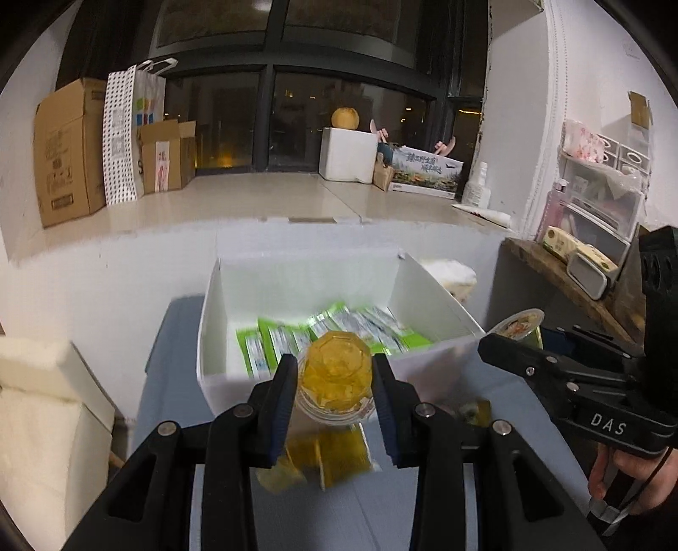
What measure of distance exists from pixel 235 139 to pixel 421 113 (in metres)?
0.77

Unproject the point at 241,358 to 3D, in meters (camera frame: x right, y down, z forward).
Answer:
(-0.125, 0.088, 0.330)

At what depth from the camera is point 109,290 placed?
15.33 inches

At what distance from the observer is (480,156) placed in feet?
2.36

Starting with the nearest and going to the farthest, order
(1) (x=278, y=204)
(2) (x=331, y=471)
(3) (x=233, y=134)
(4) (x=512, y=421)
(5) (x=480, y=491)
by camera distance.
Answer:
(5) (x=480, y=491) → (2) (x=331, y=471) → (4) (x=512, y=421) → (1) (x=278, y=204) → (3) (x=233, y=134)

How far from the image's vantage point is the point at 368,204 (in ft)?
1.92

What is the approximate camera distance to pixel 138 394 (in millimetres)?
567

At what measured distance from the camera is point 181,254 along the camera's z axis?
0.41 m

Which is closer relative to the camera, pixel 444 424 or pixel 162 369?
pixel 444 424

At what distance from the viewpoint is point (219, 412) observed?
0.19 metres

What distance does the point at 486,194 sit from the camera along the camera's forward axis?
718 mm

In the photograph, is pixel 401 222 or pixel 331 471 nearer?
pixel 331 471

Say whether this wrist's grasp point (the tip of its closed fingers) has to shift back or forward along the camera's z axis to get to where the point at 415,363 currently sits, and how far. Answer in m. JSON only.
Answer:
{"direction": "forward", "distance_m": 0.094}

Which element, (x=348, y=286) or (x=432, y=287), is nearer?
(x=432, y=287)

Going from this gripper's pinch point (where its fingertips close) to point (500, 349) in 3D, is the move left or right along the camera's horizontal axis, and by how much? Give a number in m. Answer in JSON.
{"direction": "right", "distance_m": 0.098}

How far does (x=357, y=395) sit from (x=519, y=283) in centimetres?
96.0

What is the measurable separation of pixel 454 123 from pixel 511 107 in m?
0.34

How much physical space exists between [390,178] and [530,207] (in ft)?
1.49

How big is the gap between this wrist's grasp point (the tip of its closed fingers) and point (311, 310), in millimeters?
285

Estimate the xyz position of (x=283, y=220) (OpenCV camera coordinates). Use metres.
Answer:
(-0.090, -0.130, 0.446)

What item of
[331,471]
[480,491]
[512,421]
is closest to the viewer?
[480,491]

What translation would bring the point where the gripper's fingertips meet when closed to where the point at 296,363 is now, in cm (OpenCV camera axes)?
(-1.6, -0.4, -2.1)

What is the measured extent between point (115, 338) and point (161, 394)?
0.36 m

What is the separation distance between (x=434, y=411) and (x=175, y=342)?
37.8cm

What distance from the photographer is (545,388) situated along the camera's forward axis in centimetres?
9.6

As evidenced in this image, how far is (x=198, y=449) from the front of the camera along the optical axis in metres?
0.06

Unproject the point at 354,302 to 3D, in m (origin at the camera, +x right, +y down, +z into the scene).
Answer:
(0.033, 0.015, 0.430)
